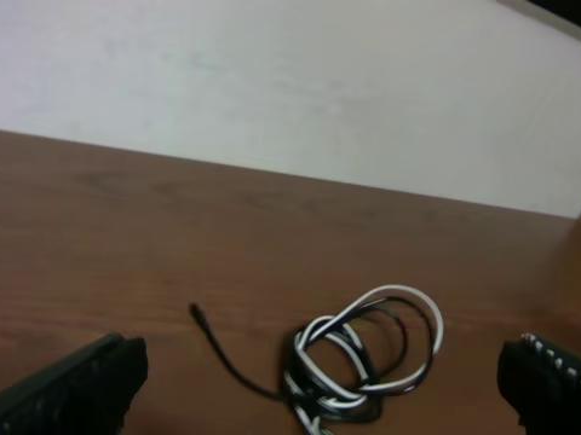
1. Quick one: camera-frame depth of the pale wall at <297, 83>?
0.568 m
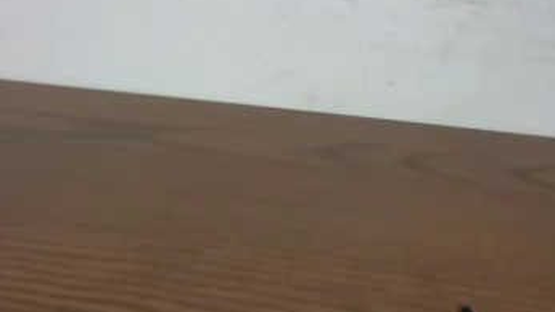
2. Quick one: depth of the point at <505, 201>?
0.443 m
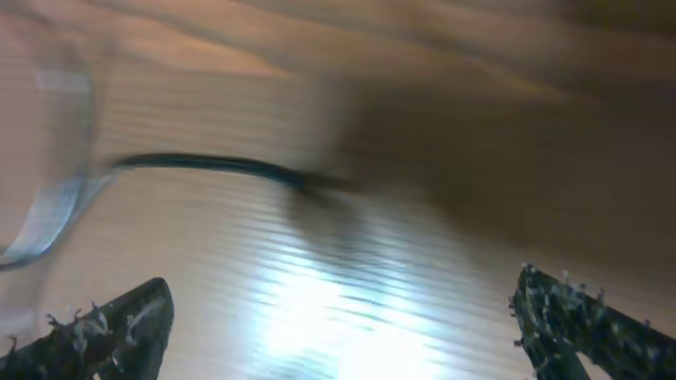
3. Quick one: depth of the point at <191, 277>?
0.149 m
